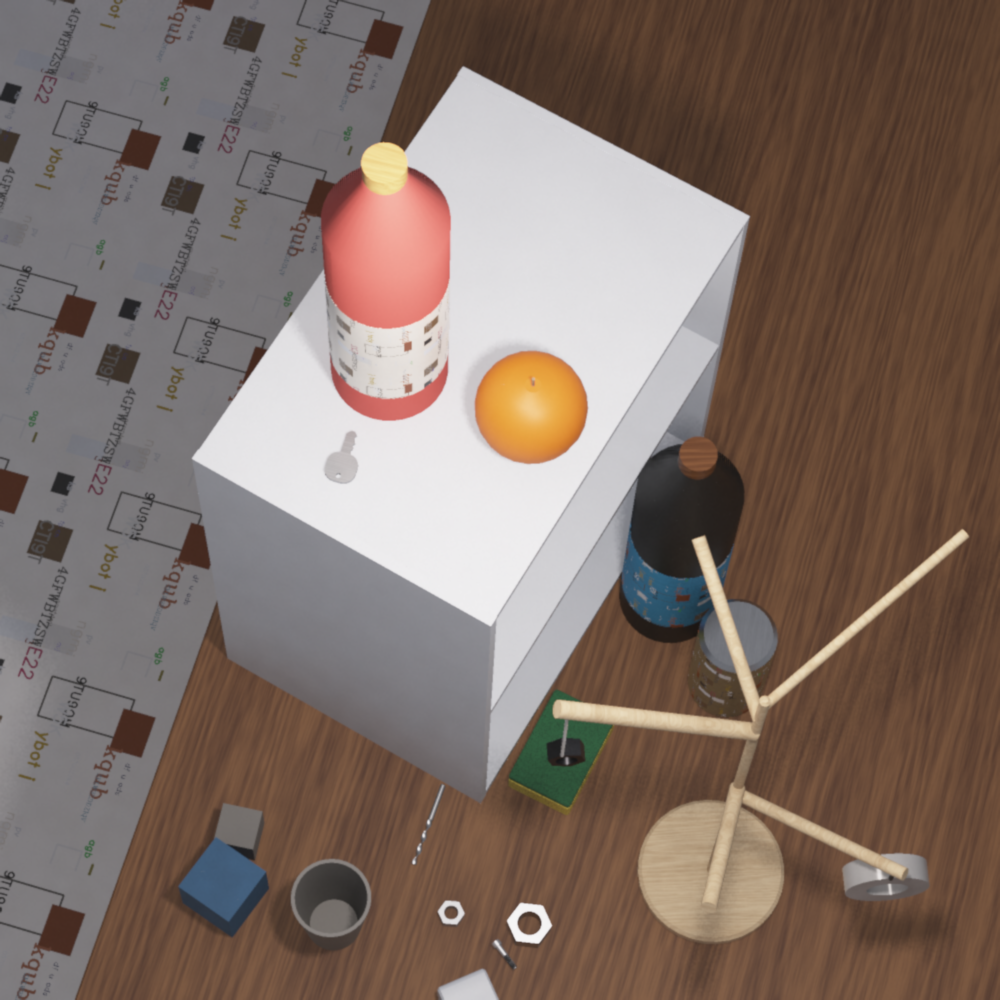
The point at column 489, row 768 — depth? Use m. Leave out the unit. 2.57
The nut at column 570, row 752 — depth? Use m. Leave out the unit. 2.23
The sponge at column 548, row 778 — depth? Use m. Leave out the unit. 2.55
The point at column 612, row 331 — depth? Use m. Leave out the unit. 2.26
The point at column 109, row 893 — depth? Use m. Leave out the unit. 3.29
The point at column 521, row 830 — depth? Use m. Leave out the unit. 2.56
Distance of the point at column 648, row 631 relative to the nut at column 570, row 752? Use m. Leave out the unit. 0.40
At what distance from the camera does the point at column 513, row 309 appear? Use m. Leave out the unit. 2.27
